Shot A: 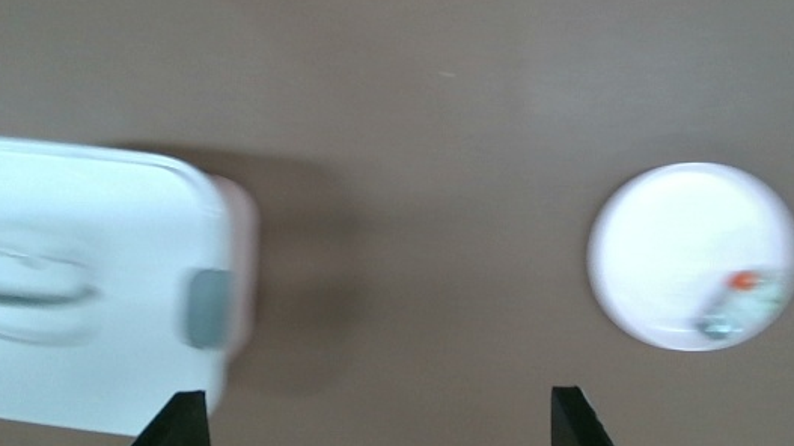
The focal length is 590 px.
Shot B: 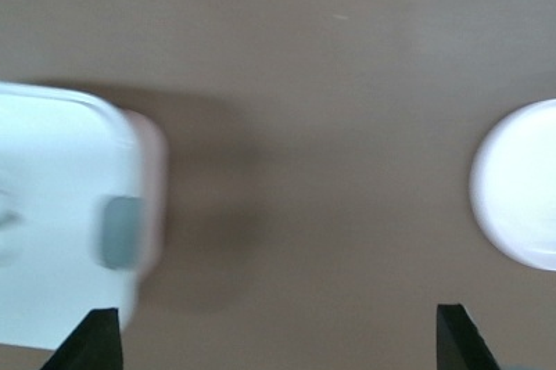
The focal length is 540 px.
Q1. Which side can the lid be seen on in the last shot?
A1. left

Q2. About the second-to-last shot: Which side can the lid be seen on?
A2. left

